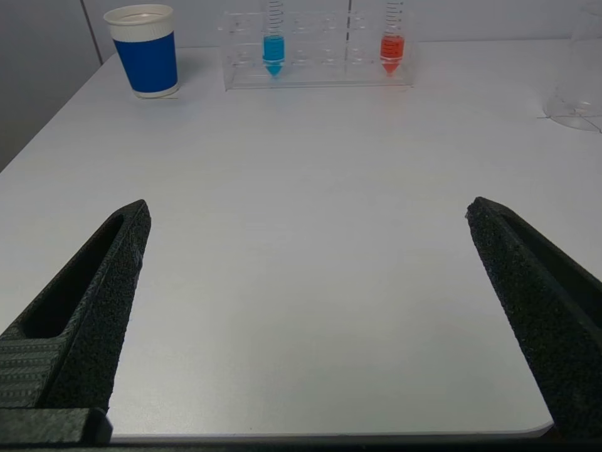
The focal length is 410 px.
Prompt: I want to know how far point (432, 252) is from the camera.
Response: 30.1 cm

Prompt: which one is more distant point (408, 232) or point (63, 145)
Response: point (63, 145)

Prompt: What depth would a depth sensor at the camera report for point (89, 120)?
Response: 45.5 cm

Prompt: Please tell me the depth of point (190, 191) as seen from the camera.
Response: 35.5 cm

